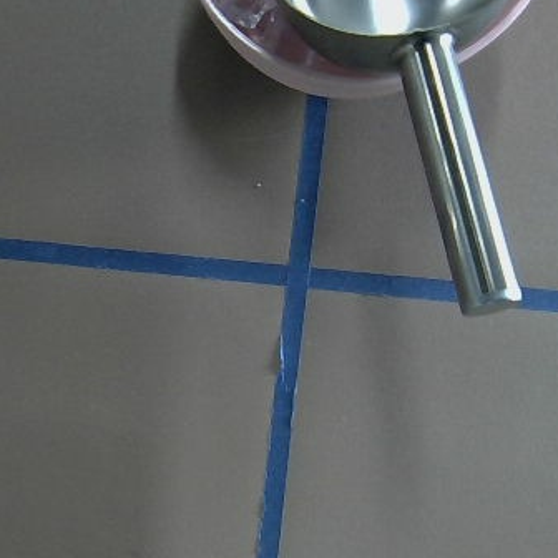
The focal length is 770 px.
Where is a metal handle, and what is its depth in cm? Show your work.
Location: (474, 238)
Opposite edges: (424, 39), (493, 309)
Apparent size = √((493 − 424)² + (309 − 39)²) = 279 px
Real size ≈ 9.5 cm
Depth = focal length × real size / apparent size = 770 × 9.5 / 279 = 26.2 cm
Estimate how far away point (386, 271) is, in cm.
35.6
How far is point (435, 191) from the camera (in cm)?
25.3
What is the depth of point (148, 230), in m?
0.363
